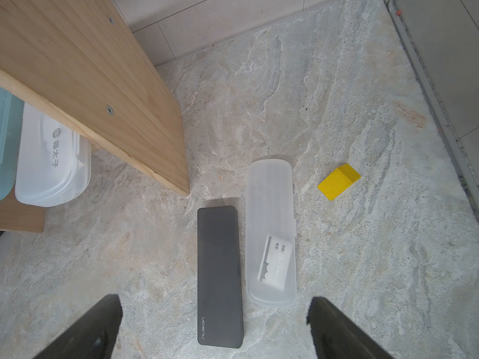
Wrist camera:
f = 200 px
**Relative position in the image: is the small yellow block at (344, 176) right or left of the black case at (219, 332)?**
Right

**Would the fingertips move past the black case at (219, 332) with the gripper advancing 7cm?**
Nope

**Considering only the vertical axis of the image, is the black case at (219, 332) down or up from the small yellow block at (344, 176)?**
Down

